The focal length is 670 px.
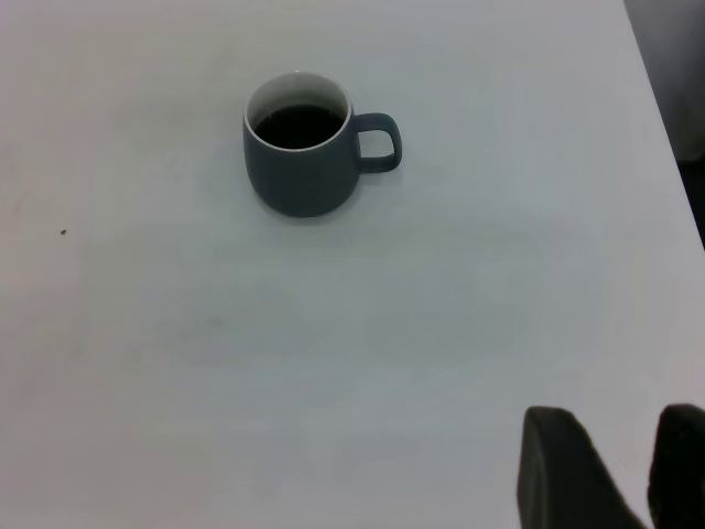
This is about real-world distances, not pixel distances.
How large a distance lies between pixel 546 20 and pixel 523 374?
0.382 meters

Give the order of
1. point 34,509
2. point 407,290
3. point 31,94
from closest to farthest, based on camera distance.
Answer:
point 34,509, point 407,290, point 31,94

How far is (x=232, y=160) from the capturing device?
59.5cm

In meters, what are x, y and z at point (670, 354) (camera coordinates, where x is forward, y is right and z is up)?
(0.503, 0.241, -0.063)

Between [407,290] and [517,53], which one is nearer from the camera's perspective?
[407,290]

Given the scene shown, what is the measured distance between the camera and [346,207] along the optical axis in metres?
0.569

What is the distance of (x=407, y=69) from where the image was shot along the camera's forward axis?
25.48 inches

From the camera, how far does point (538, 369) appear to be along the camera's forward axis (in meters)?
0.497

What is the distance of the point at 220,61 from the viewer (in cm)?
65.4

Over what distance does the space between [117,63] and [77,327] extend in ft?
0.920

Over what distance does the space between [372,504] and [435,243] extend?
0.213 metres

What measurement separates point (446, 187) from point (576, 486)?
49.8 centimetres

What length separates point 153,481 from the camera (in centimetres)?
45.9

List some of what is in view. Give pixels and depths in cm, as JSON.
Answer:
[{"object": "coffee", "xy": [297, 123], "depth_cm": 56.9}, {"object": "grey cup", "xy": [302, 151], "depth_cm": 49.4}]

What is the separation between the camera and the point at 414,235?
55.5 centimetres

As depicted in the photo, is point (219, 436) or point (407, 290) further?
point (407, 290)

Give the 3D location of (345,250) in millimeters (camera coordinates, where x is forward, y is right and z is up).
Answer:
(549, -1, 16)

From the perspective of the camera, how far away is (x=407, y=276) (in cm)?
53.7
